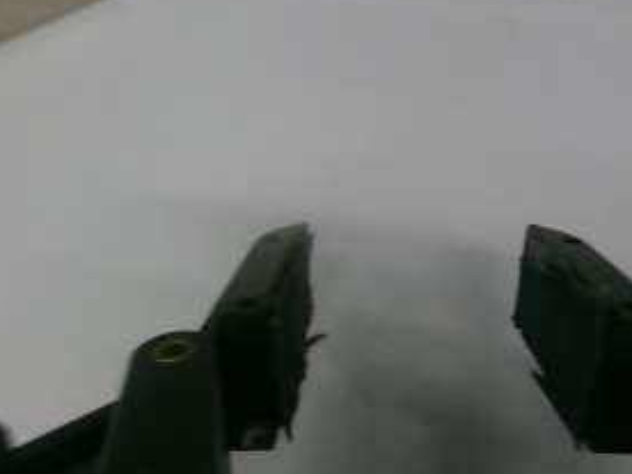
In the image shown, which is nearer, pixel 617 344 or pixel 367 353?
pixel 617 344

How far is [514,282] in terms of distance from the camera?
128 millimetres

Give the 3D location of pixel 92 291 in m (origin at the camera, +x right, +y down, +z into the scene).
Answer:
(-0.059, 0.015, 0.139)

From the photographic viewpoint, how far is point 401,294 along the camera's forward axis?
12.9 centimetres

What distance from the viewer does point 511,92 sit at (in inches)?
6.39

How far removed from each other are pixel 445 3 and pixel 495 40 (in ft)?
0.090

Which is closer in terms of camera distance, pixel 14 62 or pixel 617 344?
pixel 617 344

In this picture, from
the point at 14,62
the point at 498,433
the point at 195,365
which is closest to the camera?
the point at 195,365

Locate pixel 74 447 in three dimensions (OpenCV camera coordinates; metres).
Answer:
(-0.030, 0.026, 0.064)

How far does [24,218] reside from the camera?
0.154 metres

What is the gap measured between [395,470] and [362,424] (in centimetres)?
1.2

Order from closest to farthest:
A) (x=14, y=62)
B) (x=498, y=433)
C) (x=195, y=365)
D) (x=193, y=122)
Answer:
1. (x=195, y=365)
2. (x=498, y=433)
3. (x=193, y=122)
4. (x=14, y=62)

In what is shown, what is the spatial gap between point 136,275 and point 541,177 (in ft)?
0.393

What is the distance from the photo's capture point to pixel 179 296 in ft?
0.444

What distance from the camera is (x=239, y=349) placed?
0.236ft

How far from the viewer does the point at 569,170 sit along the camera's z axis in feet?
0.473

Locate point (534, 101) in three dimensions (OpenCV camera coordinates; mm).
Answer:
(73, -45, 159)

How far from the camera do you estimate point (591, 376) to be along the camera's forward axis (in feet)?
0.223

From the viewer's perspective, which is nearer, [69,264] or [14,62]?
[69,264]

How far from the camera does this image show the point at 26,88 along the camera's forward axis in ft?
0.602

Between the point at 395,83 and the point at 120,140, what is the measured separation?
92mm

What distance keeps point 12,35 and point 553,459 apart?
8.99 inches

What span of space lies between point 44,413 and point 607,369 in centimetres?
12.1
